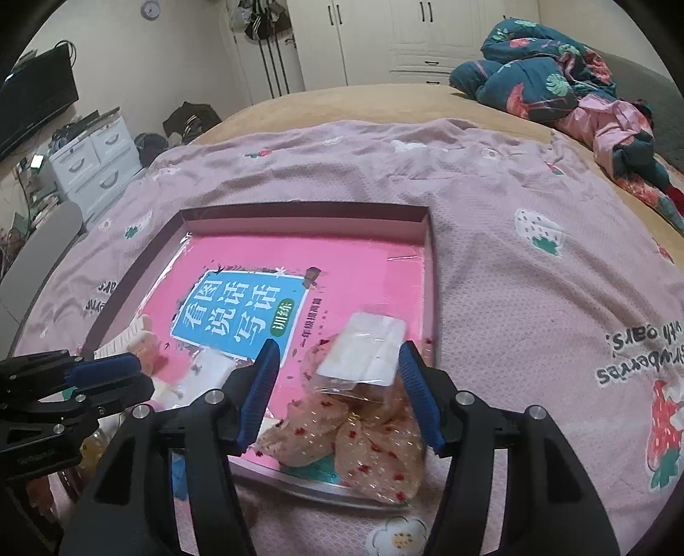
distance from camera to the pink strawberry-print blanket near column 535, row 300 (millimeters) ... 171
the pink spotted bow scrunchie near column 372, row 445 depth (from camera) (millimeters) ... 107
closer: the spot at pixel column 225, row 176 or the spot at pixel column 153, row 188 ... spot at pixel column 225, row 176
